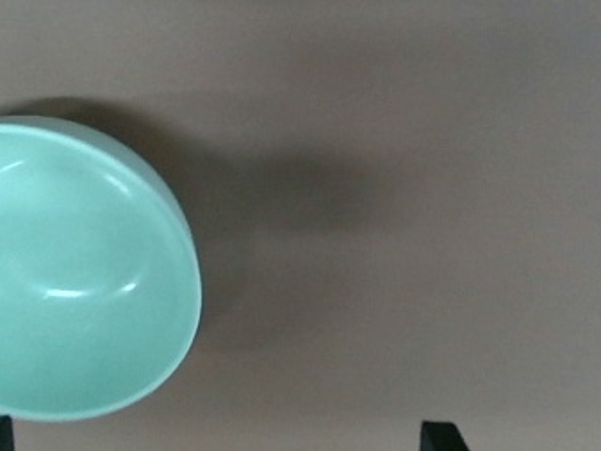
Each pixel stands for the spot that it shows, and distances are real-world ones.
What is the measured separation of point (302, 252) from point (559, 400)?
0.522 feet

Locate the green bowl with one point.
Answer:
(22, 270)

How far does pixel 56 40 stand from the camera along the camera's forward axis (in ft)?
0.88

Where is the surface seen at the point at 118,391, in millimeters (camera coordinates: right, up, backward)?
(-78, -71, -296)

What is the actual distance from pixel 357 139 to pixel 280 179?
0.04 meters

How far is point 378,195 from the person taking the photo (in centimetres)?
30.5

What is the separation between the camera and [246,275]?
0.33 m

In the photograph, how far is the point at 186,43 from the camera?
27.0 cm

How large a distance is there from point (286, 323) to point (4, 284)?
0.439ft

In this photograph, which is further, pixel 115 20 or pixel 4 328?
pixel 4 328

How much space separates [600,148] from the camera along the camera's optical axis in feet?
0.97

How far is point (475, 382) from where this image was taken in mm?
358

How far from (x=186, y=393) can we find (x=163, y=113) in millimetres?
154

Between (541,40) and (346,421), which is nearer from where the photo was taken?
(541,40)

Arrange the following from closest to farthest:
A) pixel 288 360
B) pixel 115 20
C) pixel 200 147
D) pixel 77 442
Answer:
pixel 115 20
pixel 200 147
pixel 288 360
pixel 77 442

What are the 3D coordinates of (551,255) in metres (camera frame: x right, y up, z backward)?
(0.114, -0.013, -0.321)

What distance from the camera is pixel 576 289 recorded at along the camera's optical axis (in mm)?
331

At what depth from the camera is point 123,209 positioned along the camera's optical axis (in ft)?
0.98
